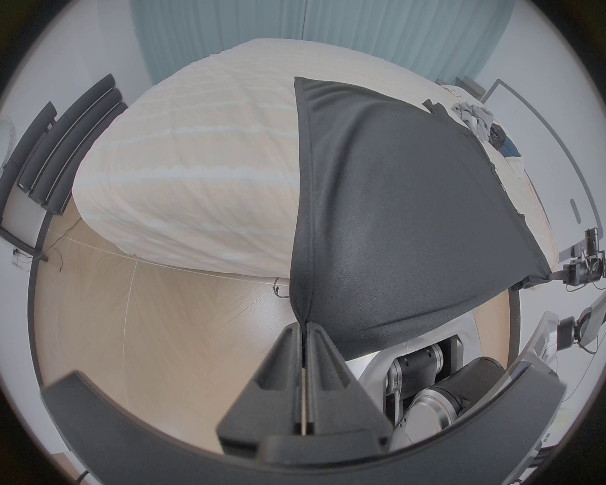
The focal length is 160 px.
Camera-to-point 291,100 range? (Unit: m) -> 0.22 m.
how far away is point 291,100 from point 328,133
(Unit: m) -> 0.12 m.
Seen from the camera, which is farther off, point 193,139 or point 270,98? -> Point 270,98.
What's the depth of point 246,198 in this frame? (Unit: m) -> 0.17 m.
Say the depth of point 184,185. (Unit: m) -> 0.16 m.
